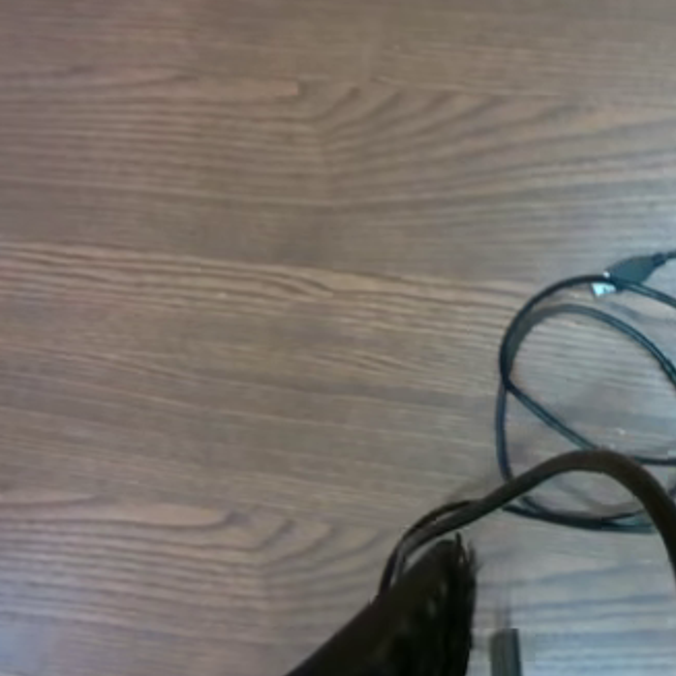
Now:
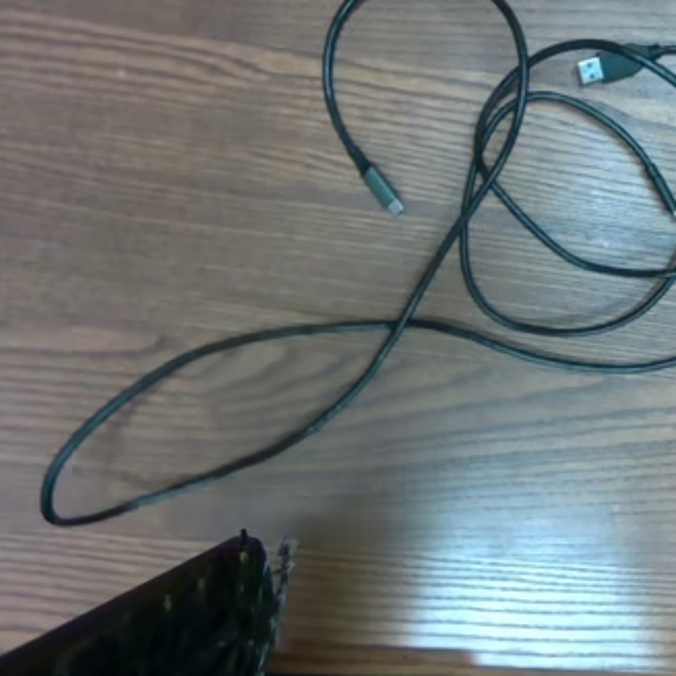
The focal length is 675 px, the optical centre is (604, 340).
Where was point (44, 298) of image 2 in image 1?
[144, 478]
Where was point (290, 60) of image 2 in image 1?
[352, 280]
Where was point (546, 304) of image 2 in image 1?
[564, 489]
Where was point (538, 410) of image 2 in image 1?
[556, 592]
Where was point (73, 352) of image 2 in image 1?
[160, 525]
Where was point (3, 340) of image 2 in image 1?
[109, 513]
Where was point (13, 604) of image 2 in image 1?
out of view
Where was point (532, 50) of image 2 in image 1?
[551, 261]
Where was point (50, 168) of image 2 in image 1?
[163, 371]
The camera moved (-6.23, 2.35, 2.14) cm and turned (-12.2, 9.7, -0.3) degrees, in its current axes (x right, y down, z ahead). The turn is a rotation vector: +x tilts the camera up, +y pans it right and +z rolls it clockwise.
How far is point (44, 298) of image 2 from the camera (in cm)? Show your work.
In image 1: (144, 478)
Lens distortion: too large to triangulate
Depth by eye ≈ 36.5 cm
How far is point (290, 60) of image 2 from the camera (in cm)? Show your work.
In image 1: (352, 280)
Lens distortion: small
Corrected for the turn = (352, 280) rotated by (12.2, -9.7, 0.3) degrees = (196, 116)
Parallax in x = 196 - 290 = -94 px
Pixels from centre = 196 - 604 = -408 px
Depth = (focal length × move right - pixels from centre × move ahead) / parallax = (675 × (-6.23) - (-408) × 2.14) / (-94) = (-4205.25 - (-873.12)) / (-94) = -3332.13 / (-94) = 35.4 cm
